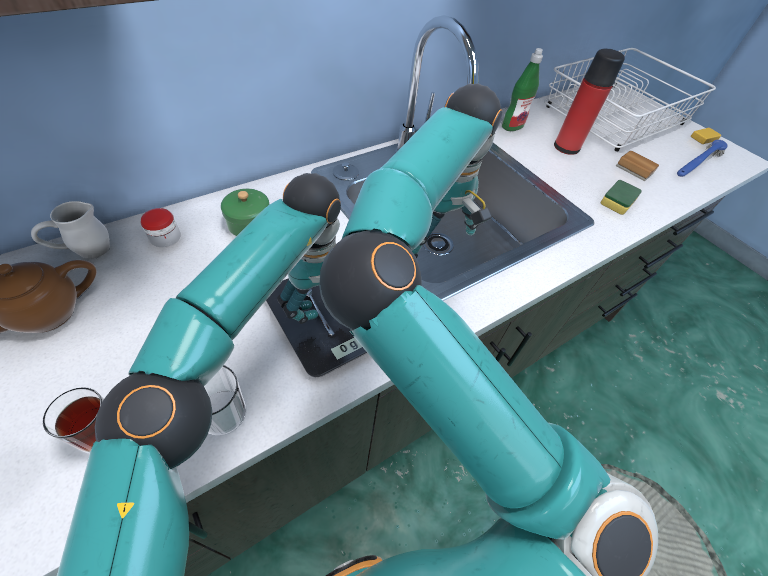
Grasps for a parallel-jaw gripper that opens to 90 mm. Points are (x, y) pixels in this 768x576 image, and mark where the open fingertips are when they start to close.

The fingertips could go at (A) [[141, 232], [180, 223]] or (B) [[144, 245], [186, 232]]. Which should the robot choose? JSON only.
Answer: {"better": "A", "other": "slips"}

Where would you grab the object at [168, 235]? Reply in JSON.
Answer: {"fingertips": [[140, 235], [181, 221]]}

